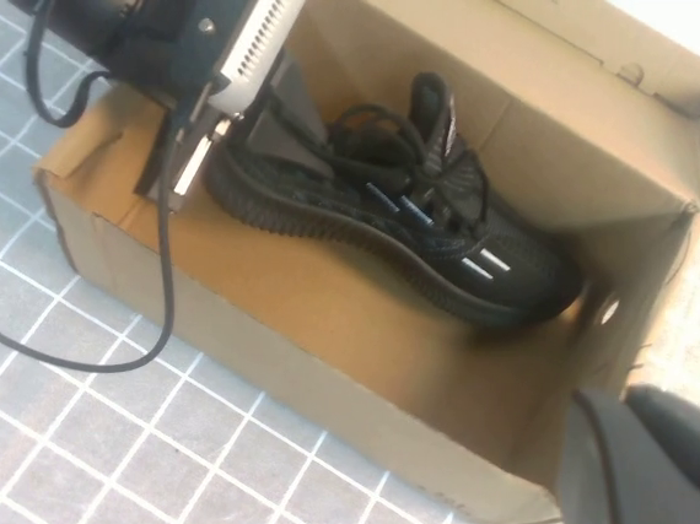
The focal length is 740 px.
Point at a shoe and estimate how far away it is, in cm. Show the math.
Position in the image: (391, 184)
Opposite edges: (380, 257), (452, 97)
Span in the image = √((452 - 380)² + (257 - 97)²) = 175 px
Physical span ≈ 11.0 cm
Depth = focal length · physical span / span in the image = 740 · 11.0 / 175 = 46.5 cm
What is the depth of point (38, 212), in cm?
50.4
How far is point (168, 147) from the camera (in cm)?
34.8
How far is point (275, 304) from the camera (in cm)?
50.5
